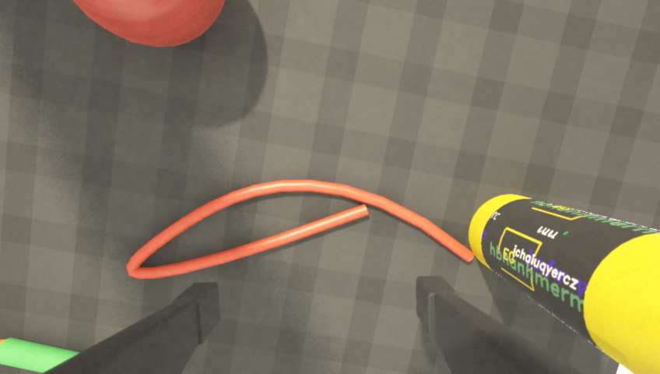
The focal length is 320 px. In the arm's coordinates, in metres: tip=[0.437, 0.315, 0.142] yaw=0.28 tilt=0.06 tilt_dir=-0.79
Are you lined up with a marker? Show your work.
Marker: at (32, 354)
Going straight down, the gripper lands at: (319, 244)
Error right in the picture ≈ -0.163 m
Error up in the picture ≈ -0.054 m
Picture right, in the arm's axes = (cos(yaw), sin(yaw)) = (cos(0.28), sin(0.28)) = (0.961, 0.276)
Picture up, in the arm's axes = (-sin(yaw), cos(yaw)) = (-0.276, 0.961)
Move = error right × picture right + error up × picture up = -0.163 × (0.961, 0.276) + (-0.054) × (-0.276, 0.961) = (-0.142, -0.097) m
Goal = tip + move = (0.437, 0.315) + (-0.142, -0.097) = (0.295, 0.218) m
Length of the move = √((-0.142)² + (-0.097)²) = 0.172 m
Lined up (within 0.02 m)? 0.172 ≥ 0.02, so no
